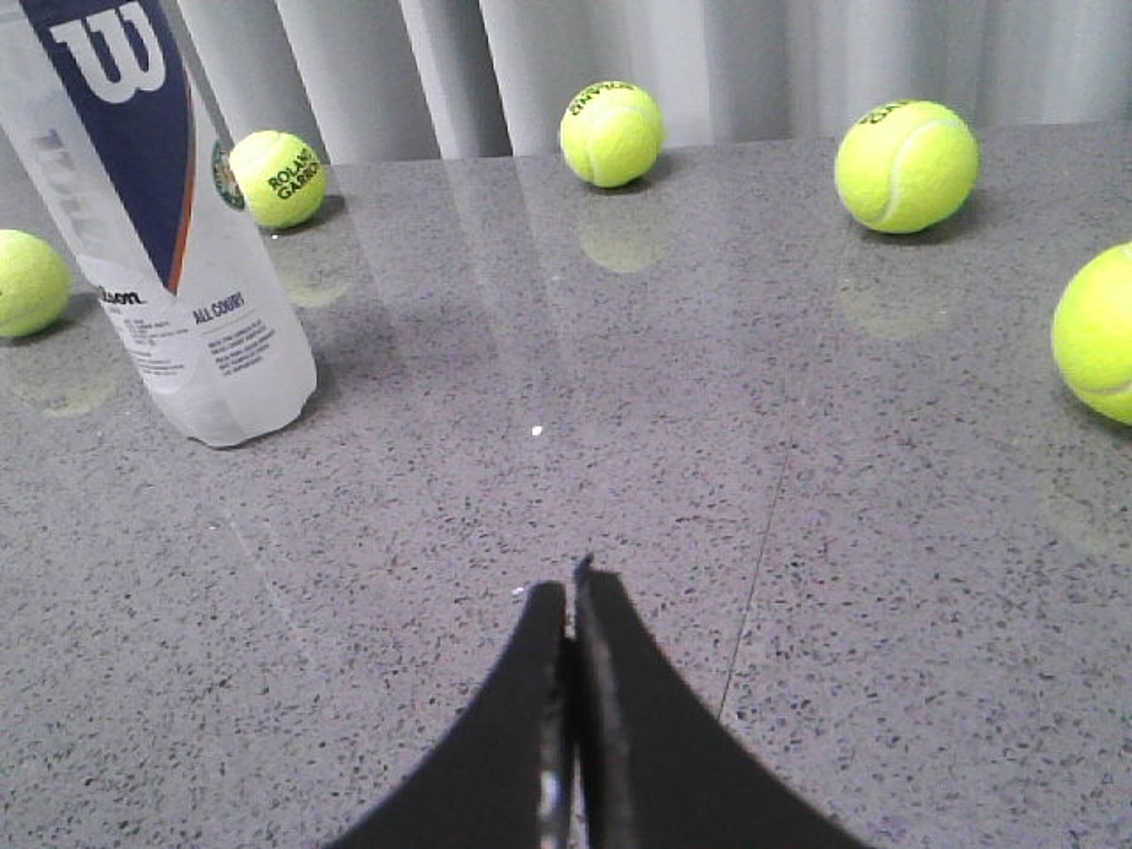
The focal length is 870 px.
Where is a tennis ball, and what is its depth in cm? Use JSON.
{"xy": [906, 168], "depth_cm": 42.5}
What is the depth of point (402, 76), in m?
0.715
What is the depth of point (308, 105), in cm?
77.0
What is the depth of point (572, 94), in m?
0.671
